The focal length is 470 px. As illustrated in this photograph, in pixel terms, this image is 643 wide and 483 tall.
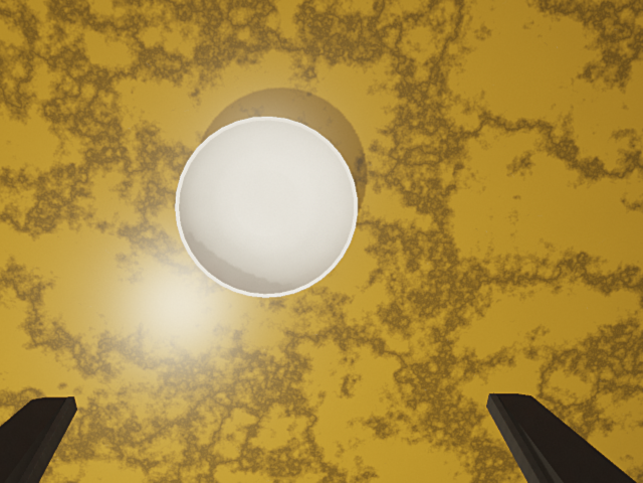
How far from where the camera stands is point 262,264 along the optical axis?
1.471 feet

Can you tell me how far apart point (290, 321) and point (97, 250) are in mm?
204

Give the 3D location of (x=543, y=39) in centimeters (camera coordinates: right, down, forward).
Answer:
(20.3, -18.6, 45.2)

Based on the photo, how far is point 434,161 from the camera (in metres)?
0.464

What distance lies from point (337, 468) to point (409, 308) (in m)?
0.200

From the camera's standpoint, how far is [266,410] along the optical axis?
19.70 inches

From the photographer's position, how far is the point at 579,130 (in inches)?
18.70

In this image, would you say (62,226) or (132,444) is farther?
(132,444)

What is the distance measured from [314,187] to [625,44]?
31.7 cm

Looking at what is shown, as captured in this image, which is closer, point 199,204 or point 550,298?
point 199,204

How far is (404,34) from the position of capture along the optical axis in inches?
17.13

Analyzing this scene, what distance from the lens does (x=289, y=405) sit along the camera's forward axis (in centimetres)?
50.2

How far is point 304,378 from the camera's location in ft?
1.633

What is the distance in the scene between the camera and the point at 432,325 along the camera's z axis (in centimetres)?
50.2

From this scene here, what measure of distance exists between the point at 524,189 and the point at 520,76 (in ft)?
0.350

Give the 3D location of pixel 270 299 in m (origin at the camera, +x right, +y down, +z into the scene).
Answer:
(-0.052, 0.059, 0.474)
